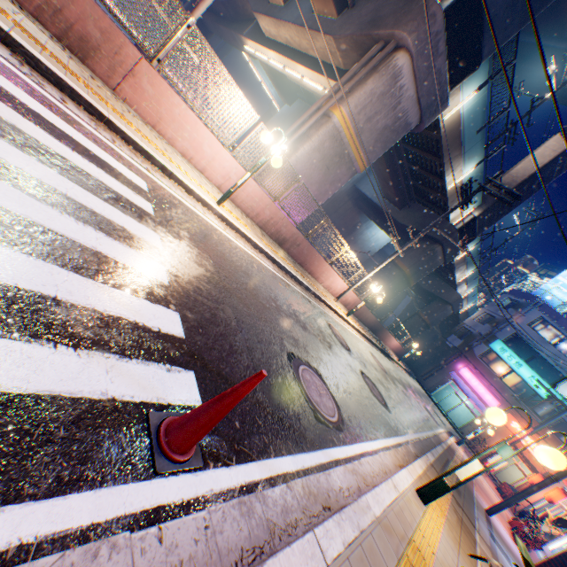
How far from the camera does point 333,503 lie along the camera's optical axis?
301 cm

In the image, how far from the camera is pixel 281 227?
35.8 feet

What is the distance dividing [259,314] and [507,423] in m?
35.6

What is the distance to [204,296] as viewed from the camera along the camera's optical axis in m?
3.81

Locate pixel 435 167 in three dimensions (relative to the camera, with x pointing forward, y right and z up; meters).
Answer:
(17.50, 9.38, 7.14)

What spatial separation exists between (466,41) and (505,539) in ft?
56.0

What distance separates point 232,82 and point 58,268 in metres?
6.81

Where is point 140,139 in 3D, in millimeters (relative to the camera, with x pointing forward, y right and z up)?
(5574, -2813, 2831)

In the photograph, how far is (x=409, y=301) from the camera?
64.9 m

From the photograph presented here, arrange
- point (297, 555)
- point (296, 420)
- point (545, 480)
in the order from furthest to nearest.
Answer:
point (545, 480)
point (296, 420)
point (297, 555)

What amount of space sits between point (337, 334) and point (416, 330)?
26.3m

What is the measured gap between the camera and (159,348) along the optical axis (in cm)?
247

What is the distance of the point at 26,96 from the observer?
352 cm

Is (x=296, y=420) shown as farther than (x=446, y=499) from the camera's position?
No

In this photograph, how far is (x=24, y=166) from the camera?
2621mm

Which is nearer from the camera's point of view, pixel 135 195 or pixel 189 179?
pixel 135 195

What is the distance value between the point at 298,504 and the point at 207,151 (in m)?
8.06

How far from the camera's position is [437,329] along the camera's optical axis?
53.6m

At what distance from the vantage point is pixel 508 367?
99.2 feet

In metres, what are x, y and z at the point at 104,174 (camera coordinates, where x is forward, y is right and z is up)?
(3.81, -2.41, 1.46)

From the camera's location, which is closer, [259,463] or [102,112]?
[259,463]

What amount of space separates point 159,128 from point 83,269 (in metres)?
6.10

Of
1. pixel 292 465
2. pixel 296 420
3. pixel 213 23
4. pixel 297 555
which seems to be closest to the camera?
pixel 297 555
